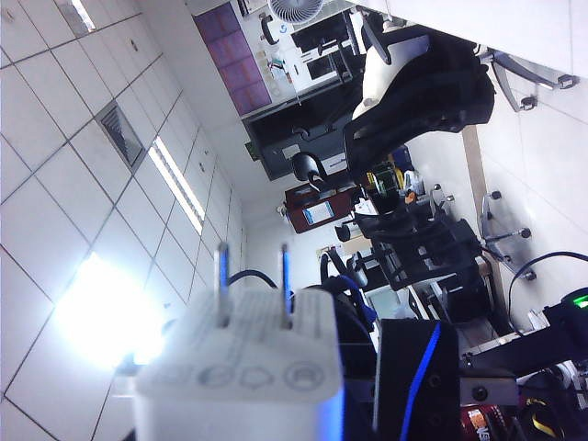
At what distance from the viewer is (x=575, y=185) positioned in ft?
6.69

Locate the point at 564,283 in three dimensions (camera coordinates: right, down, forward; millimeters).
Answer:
(1596, 388, 2525)

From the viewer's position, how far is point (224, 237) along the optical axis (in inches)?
230.05

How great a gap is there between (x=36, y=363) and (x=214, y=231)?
3.29 m

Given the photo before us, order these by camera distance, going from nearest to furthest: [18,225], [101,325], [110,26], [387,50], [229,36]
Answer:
[387,50], [18,225], [101,325], [110,26], [229,36]

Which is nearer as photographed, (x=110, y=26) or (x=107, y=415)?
(x=107, y=415)

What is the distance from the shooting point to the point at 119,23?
16.291 feet

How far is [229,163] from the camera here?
685.3 centimetres

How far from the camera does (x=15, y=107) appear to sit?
9.387 ft

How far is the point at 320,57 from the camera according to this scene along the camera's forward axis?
5.53 m

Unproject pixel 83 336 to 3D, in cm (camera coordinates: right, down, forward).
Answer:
(-143.0, 77.8, 277.6)

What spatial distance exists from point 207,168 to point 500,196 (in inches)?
166.11

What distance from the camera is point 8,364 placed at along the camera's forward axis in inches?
87.28

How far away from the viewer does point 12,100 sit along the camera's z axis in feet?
9.36

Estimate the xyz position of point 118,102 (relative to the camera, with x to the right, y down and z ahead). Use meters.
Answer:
(-1.838, -1.182, 4.255)

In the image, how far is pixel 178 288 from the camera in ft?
13.60

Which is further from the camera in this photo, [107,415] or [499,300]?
[499,300]

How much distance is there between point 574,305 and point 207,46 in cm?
641.3

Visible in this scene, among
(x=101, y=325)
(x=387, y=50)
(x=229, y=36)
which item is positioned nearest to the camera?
(x=387, y=50)

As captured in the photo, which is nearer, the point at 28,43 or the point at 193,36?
the point at 28,43

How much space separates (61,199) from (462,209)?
10.962ft

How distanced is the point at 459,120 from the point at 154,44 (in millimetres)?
5199

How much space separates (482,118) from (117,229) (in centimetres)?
291.7
